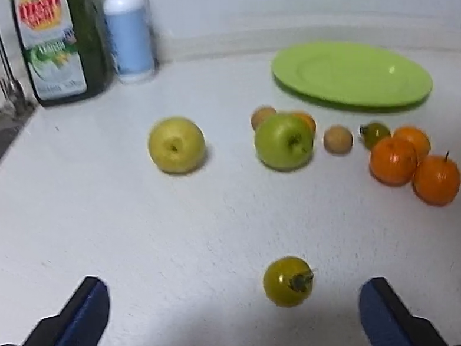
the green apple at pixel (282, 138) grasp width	5.0 centimetres
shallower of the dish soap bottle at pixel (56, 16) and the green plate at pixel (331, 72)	The dish soap bottle
